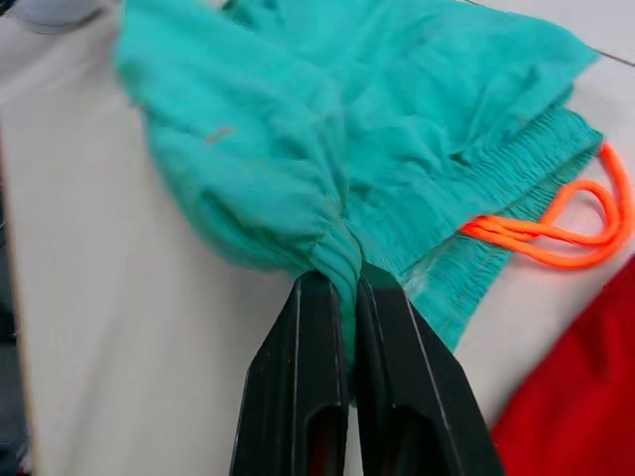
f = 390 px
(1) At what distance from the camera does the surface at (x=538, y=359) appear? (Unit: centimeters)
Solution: 14.7
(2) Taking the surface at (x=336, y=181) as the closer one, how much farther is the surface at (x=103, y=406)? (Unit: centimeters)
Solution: 5.1
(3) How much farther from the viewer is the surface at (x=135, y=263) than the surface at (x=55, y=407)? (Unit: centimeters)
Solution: 3.5
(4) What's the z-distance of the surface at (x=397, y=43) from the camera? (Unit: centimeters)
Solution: 21.0
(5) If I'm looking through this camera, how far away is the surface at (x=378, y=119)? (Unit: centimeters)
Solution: 16.3
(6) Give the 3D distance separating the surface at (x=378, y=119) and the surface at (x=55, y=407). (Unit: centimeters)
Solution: 20.1
